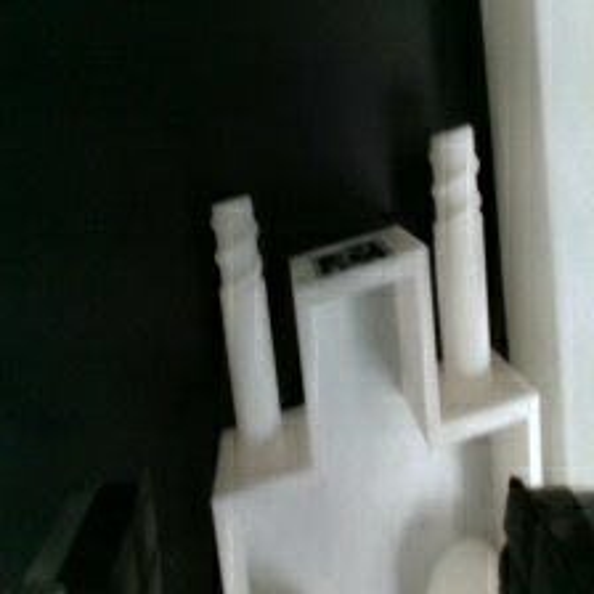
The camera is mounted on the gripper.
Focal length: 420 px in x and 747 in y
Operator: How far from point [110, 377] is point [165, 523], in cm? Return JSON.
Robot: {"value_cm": 3.7}
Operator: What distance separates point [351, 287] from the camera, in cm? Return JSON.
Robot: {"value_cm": 12.3}
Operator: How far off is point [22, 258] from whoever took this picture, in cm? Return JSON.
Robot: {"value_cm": 14.3}
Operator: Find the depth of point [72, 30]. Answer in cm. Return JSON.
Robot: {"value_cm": 13.6}
